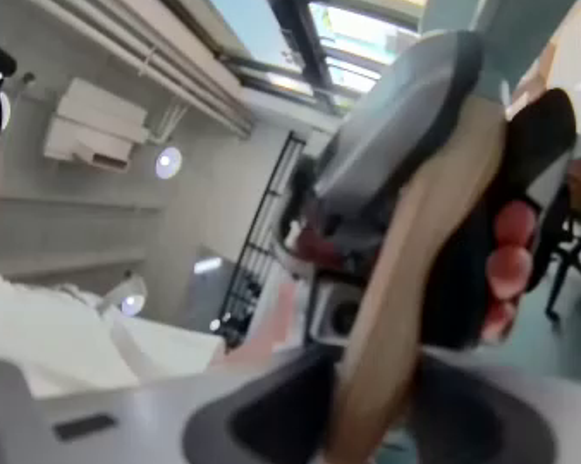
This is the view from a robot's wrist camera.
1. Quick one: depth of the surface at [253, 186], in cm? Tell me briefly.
The estimated depth of the surface at [253, 186] from the camera is 589.4 cm.
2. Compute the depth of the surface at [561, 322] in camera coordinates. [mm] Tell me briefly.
The surface at [561, 322] lies at roughly 867 mm from the camera.
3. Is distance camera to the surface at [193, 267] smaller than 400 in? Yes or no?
Yes.
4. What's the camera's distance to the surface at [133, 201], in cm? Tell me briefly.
In this image, the depth of the surface at [133, 201] is roughly 555.5 cm.
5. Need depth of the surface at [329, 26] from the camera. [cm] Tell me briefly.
Seen from the camera, the surface at [329, 26] lies at a depth of 200.1 cm.
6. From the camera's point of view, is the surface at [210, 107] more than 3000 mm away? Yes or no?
Yes.
